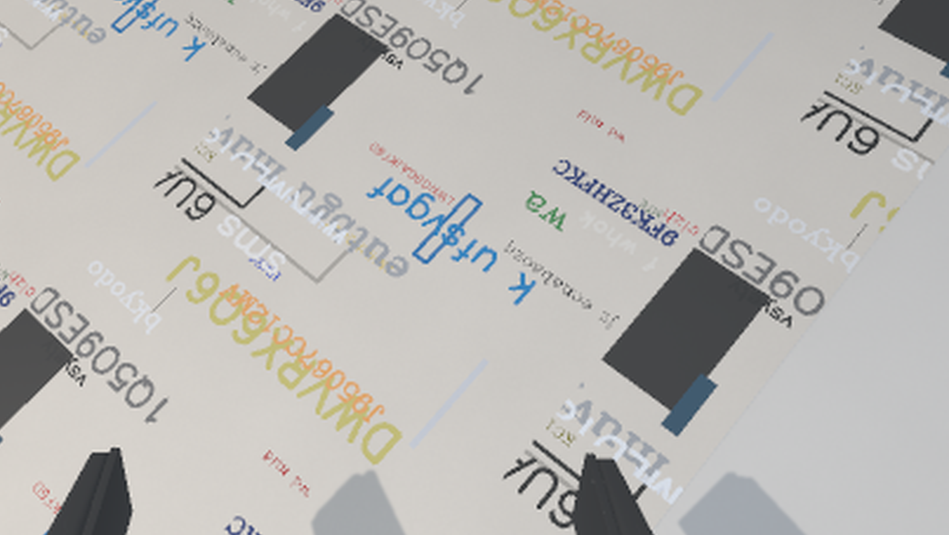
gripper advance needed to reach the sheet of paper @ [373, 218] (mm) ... 75
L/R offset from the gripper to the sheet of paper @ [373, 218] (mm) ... 4 to the right
